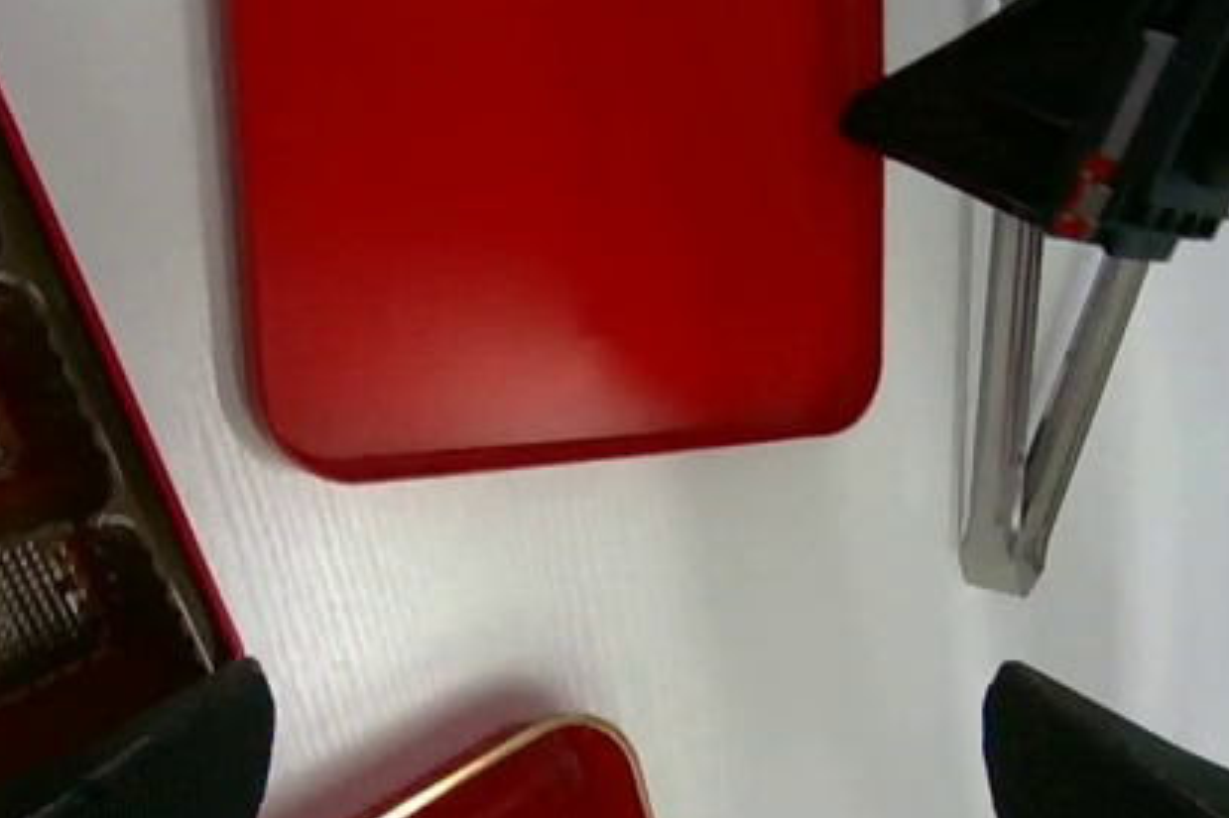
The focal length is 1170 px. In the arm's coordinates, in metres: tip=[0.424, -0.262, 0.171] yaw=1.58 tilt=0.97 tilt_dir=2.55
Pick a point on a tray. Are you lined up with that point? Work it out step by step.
Tray: at (560, 212)
Going straight down, the gripper lands at: (207, 564)
Error right in the image: about 0.094 m
Error up in the image: about 0.086 m
Image right, in the arm's axes = (cos(yaw), sin(yaw)) = (cos(1.58), sin(1.58)) = (-0.009, 1.000)
Image up, in the arm's axes = (-sin(yaw), cos(yaw)) = (-1.000, -0.009)
Move = error right * image right + error up * image up = 0.094 * (-0.009, 1.000) + 0.086 * (-1.000, -0.009) = (-0.087, 0.093) m
New position = tip + move = (0.424, -0.262) + (-0.087, 0.093) = (0.337, -0.169) m
Distance to move = sqrt((-0.087)^2 + 0.093^2) = 0.127 m
Lined up (within 0.02 m)? 0.127 >= 0.02, so no
